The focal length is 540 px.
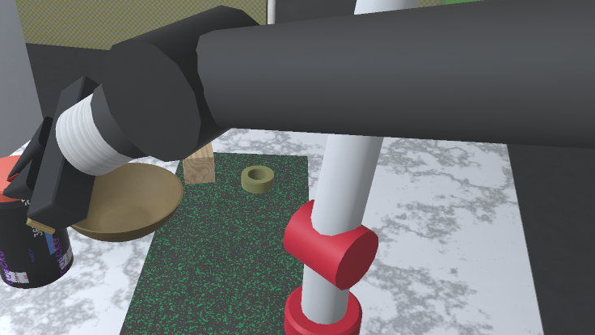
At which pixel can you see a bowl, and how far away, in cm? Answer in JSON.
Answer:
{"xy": [131, 202], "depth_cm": 79.4}

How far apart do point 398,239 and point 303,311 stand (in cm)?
22.6

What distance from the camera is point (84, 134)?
386 millimetres

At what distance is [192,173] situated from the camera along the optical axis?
84.1 centimetres

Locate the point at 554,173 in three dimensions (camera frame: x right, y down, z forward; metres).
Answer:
(1.182, 0.028, 2.499)

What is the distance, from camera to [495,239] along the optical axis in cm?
77.2

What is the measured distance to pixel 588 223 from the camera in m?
2.184

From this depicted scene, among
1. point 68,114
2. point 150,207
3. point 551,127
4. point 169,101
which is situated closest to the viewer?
point 551,127

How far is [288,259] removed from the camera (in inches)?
28.10

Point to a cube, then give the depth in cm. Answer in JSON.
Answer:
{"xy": [200, 166], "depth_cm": 83.7}

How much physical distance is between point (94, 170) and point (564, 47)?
332 millimetres

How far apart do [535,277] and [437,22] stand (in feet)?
6.219

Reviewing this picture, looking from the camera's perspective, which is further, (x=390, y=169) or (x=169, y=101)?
(x=390, y=169)

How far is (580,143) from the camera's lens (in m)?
0.211

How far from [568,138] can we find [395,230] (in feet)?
1.895

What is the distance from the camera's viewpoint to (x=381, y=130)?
26.4cm

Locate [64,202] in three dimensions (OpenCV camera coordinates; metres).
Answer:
(-0.169, 0.026, 0.390)

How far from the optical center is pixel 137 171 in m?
0.807

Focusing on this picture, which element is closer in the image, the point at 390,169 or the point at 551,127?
the point at 551,127

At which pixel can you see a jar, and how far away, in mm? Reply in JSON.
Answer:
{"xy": [10, 235], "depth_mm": 596}
